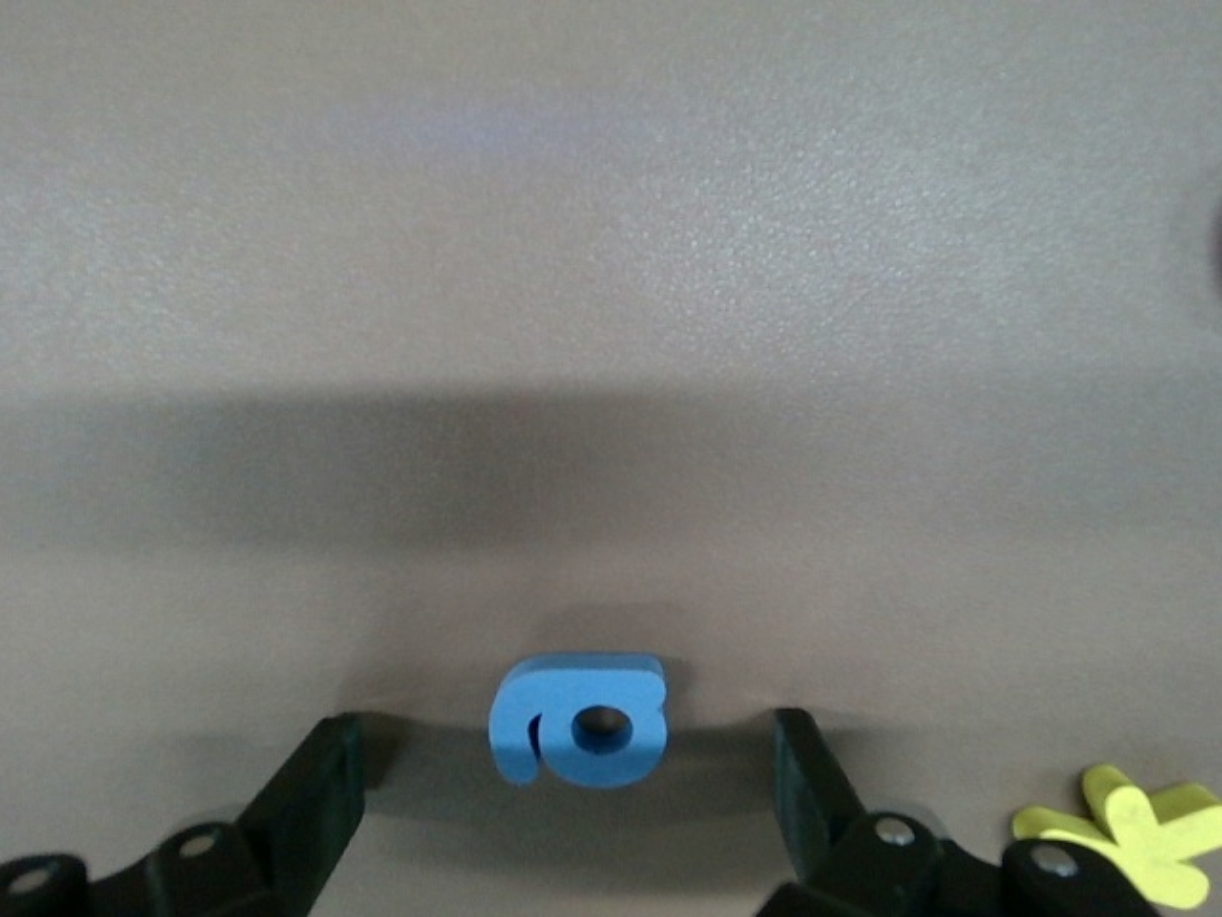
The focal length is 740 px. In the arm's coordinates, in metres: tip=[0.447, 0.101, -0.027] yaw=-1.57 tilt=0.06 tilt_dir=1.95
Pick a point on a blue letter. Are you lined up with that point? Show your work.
Blue letter: at (579, 723)
Spot straight below the gripper: (567, 730)
Offset right in the picture: about 0.005 m
Offset up in the picture: about 0.015 m
Picture right, in the arm's axes = (cos(yaw), sin(yaw)) = (cos(-1.57), sin(-1.57)) = (0.001, -1.000)
Picture up, in the arm's axes = (-sin(yaw), cos(yaw)) = (1.000, 0.001)
Move = offset right * picture right + offset up * picture up = 0.005 * (0.001, -1.000) + 0.015 * (1.000, 0.001) = (0.015, -0.005) m
New position = tip + move = (0.447, 0.101) + (0.015, -0.005) = (0.462, 0.096) m
Distance to move = sqrt(0.015^2 + (-0.005)^2) = 0.016 m
Lined up (within 0.02 m)? 0.016 < 0.02, so yes
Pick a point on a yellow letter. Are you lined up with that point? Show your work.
Yellow letter: at (1127, 830)
Spot straight below the gripper: (567, 730)
Offset right in the picture: about 0.103 m
Offset up in the picture: about -0.002 m
Picture right, in the arm's axes = (cos(yaw), sin(yaw)) = (cos(-1.57), sin(-1.57)) = (0.001, -1.000)
Picture up, in the arm's axes = (-sin(yaw), cos(yaw)) = (1.000, 0.001)
Move = offset right * picture right + offset up * picture up = 0.103 * (0.001, -1.000) + (-0.002) * (1.000, 0.001) = (-0.002, -0.103) m
New position = tip + move = (0.447, 0.101) + (-0.002, -0.103) = (0.445, -0.002) m
Distance to move = sqrt((-0.002)^2 + (-0.103)^2) = 0.103 m
Lined up (within 0.02 m)? 0.103 >= 0.02, so no
